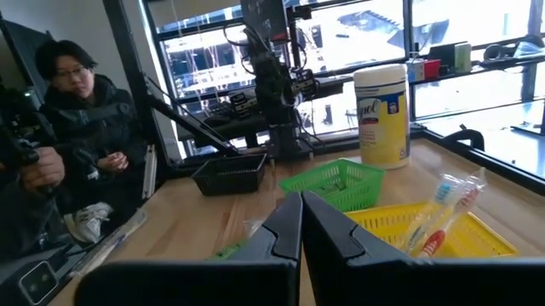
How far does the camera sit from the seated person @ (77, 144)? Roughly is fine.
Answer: 76 cm.
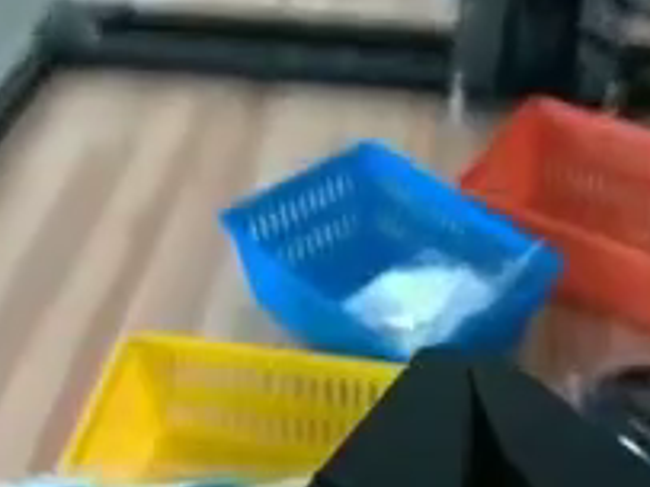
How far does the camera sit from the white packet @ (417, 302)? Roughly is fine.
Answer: 52 cm.
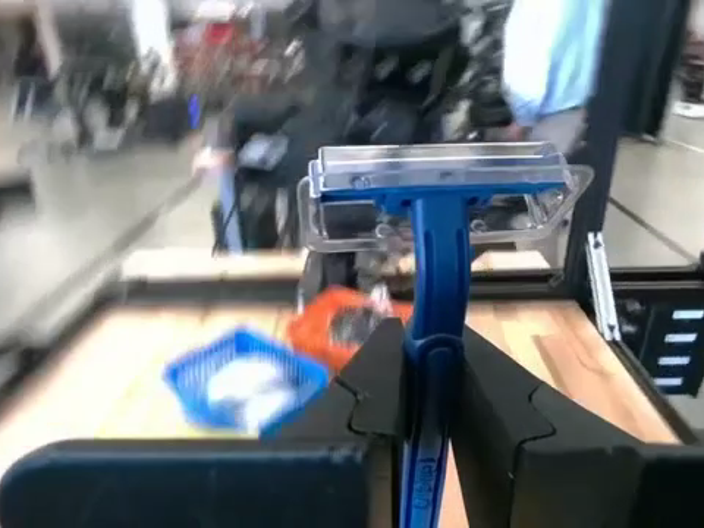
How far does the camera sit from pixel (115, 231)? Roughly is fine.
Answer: 350 cm.
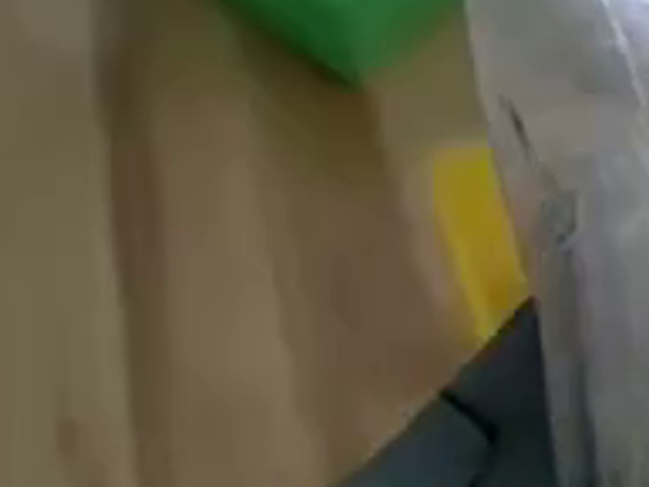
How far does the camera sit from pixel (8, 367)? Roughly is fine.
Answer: 32 cm.
